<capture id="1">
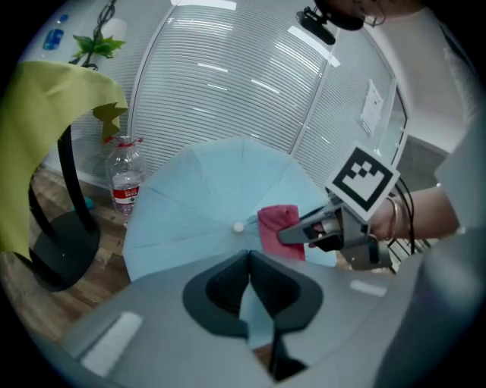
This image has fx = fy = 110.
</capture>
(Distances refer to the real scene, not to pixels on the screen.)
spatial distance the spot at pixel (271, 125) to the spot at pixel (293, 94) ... 10.6 inches.
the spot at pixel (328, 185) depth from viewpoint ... 4.5 inches.
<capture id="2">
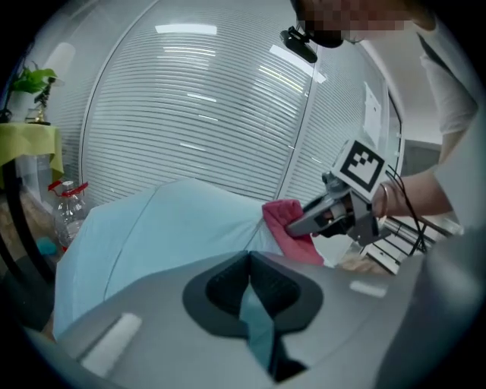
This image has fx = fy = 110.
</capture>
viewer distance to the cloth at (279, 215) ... 7.5 inches.
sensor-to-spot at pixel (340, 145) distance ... 22.5 inches.
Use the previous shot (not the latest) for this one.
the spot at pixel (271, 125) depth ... 26.9 inches.
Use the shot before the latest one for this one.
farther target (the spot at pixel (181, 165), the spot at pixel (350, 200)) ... The spot at pixel (181, 165).
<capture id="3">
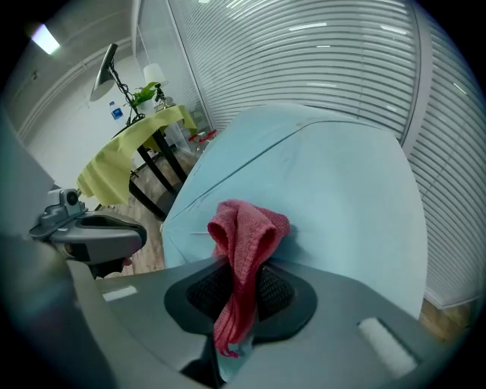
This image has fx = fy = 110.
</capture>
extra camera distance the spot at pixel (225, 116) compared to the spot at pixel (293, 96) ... 14.2 inches.
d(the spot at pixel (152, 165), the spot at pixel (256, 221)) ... 56.2 inches.
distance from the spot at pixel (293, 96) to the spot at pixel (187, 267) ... 22.3 inches.
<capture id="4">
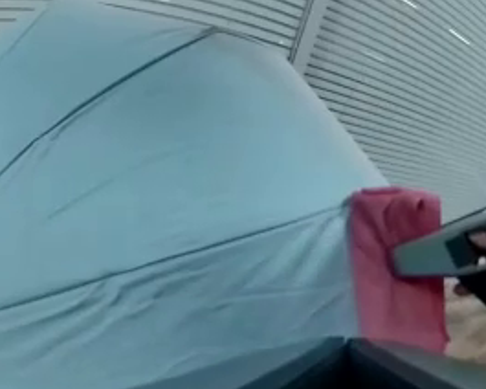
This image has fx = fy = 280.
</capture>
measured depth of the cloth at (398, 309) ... 6.5 inches.
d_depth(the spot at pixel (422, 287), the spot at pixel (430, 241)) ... 0.9 inches.
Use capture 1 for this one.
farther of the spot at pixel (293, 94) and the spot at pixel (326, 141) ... The spot at pixel (326, 141).
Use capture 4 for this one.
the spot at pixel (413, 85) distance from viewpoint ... 25.9 inches.
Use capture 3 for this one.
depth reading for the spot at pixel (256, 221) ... 3.3 inches.
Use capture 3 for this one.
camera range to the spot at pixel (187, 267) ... 2.7 inches.
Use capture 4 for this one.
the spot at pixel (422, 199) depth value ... 6.8 inches.
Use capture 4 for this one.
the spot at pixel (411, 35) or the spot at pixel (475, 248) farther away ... The spot at pixel (411, 35).
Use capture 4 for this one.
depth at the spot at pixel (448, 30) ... 22.2 inches.
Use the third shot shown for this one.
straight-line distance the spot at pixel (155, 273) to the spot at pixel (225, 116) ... 34.9 inches.
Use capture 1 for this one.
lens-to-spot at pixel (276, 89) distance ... 22.2 inches.
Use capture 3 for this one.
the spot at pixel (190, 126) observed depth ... 28.3 inches.
